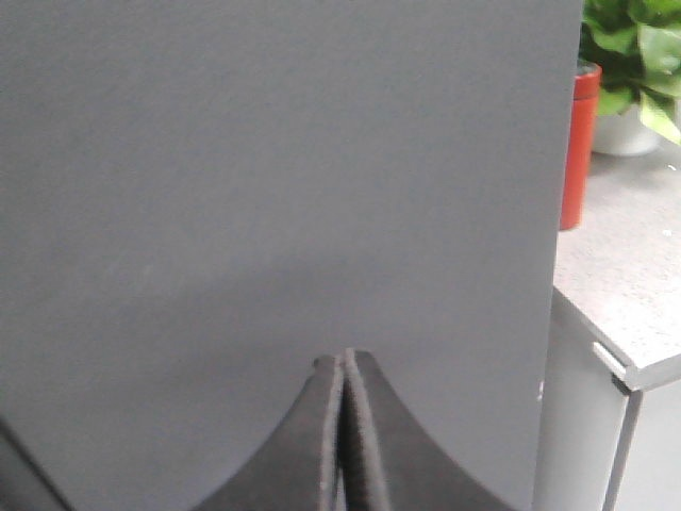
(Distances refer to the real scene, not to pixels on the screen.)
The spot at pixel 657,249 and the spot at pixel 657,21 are 11.6 inches apart.
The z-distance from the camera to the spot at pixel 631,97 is 28.2 inches.
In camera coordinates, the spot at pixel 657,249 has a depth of 27.3 inches.
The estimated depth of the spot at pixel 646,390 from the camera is 20.4 inches.
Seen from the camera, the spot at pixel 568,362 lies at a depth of 24.2 inches.
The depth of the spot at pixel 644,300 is 24.0 inches.
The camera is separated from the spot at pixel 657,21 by 26.5 inches.
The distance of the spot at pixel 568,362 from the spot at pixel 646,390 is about 4.0 inches.
